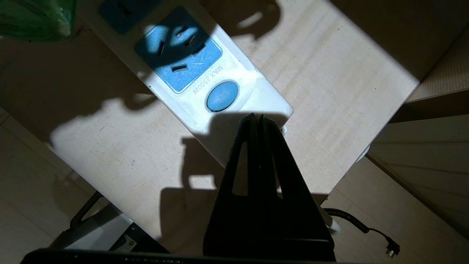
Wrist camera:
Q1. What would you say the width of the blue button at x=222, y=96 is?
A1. 0.5 in

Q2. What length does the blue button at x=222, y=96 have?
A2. 0.9 in

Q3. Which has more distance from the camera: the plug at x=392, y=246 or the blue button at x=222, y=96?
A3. the plug

